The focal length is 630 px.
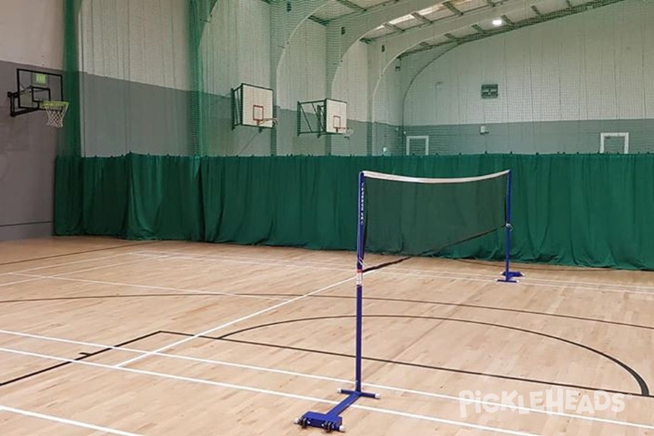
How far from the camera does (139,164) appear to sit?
14.3m

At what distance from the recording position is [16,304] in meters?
7.21

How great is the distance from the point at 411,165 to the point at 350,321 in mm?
6010

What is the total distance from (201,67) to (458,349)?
13.3m

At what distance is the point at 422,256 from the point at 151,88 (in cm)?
891

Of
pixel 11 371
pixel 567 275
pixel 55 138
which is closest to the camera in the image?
pixel 11 371

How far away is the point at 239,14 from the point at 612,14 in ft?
39.4

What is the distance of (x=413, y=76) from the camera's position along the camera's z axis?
23469mm

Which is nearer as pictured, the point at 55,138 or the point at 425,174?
the point at 425,174

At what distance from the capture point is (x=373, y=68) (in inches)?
848

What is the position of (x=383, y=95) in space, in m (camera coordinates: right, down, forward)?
(2.01, -4.38, 22.44)

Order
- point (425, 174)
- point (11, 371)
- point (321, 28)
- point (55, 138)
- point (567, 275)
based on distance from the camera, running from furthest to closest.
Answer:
1. point (321, 28)
2. point (55, 138)
3. point (425, 174)
4. point (567, 275)
5. point (11, 371)

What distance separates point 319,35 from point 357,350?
16811 mm

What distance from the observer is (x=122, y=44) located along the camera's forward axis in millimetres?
15586

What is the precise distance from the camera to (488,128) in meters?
23.4

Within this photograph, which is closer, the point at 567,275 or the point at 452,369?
the point at 452,369

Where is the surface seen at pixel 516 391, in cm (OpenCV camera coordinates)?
(129, 118, 429)

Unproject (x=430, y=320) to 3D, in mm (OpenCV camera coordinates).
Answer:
(1062, 1051, 6473)

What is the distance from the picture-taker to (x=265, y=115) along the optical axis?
58.4 feet

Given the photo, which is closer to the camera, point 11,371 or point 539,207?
point 11,371

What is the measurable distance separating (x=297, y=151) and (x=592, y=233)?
11.2m

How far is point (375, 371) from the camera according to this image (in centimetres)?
475

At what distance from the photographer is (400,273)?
9.59 metres
